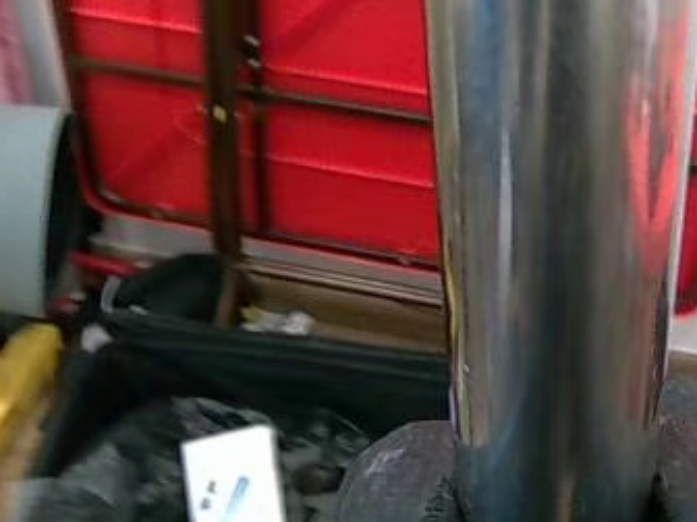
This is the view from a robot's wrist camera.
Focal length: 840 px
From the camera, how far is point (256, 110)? about 105.6 centimetres
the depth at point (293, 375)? about 91.0 centimetres
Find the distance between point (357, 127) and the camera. about 104.6 centimetres
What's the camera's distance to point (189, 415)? about 92.9 centimetres
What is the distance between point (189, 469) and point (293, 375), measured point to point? about 13.7 centimetres
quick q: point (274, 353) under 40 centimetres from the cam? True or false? false
